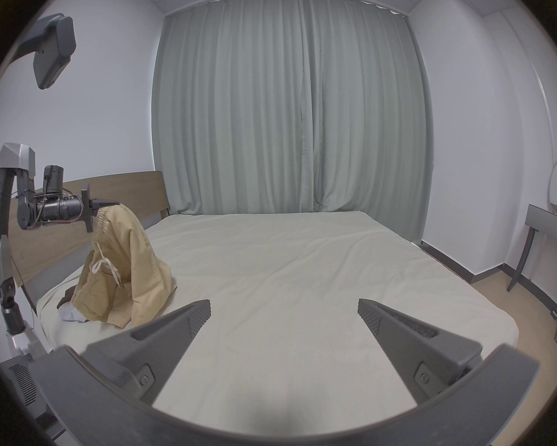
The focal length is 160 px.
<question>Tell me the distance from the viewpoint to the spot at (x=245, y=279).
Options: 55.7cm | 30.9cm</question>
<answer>55.7cm</answer>
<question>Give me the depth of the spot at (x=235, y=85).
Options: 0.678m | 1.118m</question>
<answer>1.118m</answer>
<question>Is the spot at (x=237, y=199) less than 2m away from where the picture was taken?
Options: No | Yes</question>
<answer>Yes</answer>
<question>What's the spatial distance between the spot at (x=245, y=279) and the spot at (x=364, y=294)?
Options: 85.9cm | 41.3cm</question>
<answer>41.3cm</answer>
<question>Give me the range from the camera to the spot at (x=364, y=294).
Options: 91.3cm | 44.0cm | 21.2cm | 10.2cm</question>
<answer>44.0cm</answer>
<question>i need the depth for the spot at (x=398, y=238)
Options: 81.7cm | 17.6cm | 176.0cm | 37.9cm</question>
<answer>81.7cm</answer>
